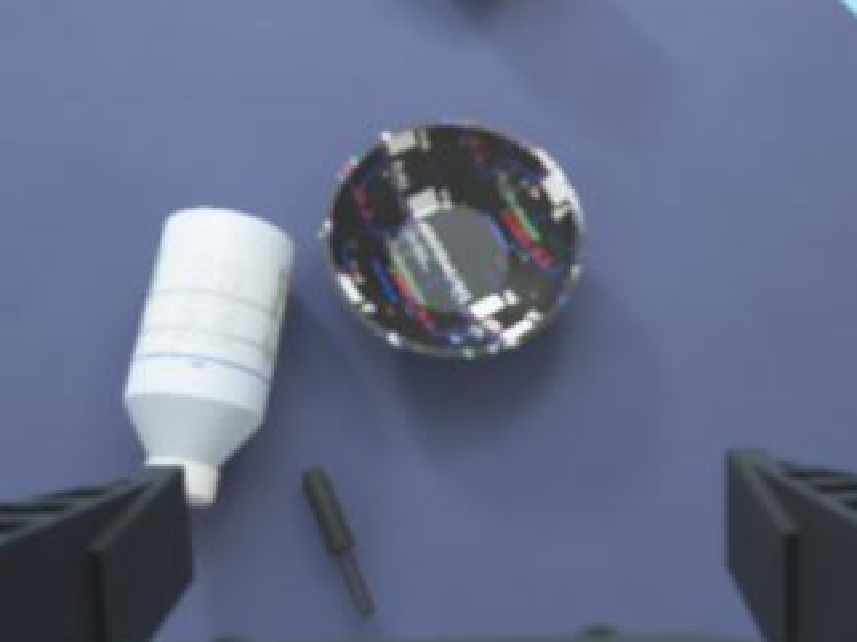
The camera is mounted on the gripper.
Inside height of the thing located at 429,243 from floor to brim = 3.0 cm
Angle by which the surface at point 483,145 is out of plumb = 42 deg
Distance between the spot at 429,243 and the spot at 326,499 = 13.9 cm
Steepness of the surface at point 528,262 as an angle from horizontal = 43 deg
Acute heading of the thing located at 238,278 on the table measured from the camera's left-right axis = 84 deg
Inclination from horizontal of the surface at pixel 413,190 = 42 deg
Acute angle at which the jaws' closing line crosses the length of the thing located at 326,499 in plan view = 66 deg
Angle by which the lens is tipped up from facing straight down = 20 deg
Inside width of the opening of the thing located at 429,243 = 11.9 cm
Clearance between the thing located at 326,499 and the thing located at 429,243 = 6.6 cm
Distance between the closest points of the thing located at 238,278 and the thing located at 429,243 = 1.3 cm
